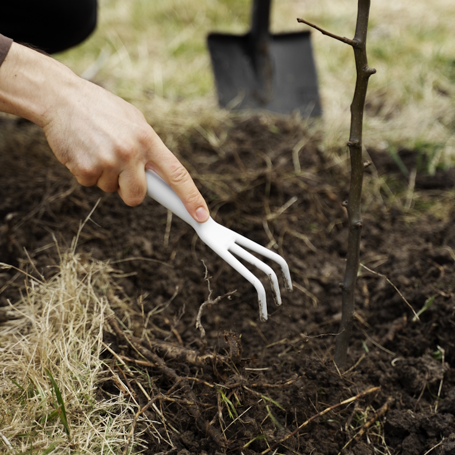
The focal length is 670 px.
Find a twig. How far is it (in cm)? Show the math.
Location: (321, 414)
Edge pixels: (261, 454), (378, 386)
Apparent size = √((378 - 261)² + (454 - 386)²) = 135 px
Physical size ≈ 11.3 cm
Distance from the camera = focal length · physical size / apparent size = 670 · 11.3 / 135 = 56.1 cm
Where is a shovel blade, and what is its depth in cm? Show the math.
Location: (283, 73)
Edge pixels: (213, 62), (316, 86)
Apparent size = √((316 - 213)² + (86 - 62)²) = 106 px
Physical size ≈ 17.3 cm
Distance from the camera = focal length · physical size / apparent size = 670 · 17.3 / 106 = 109.3 cm
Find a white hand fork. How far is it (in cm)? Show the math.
Location: (225, 243)
Edge pixels: (146, 177), (290, 290)
Apparent size = √((290 - 146)² + (290 - 177)²) = 183 px
Physical size ≈ 15.0 cm
Distance from the camera = focal length · physical size / apparent size = 670 · 15.0 / 183 = 54.9 cm
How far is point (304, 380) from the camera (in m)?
0.559
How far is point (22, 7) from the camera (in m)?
0.780
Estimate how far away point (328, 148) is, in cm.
90.9
